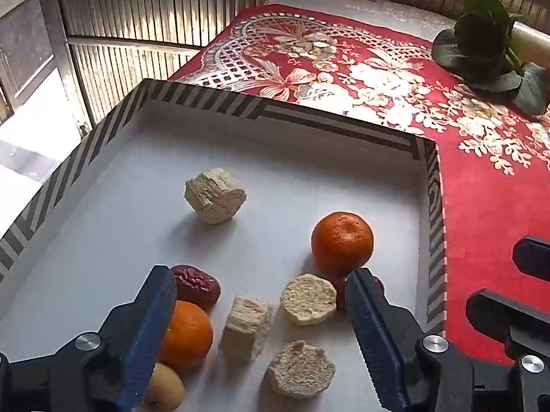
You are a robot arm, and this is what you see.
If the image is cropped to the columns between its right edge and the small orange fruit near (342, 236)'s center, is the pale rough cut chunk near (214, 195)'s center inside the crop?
No
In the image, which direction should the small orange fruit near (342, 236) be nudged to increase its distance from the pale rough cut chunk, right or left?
Right
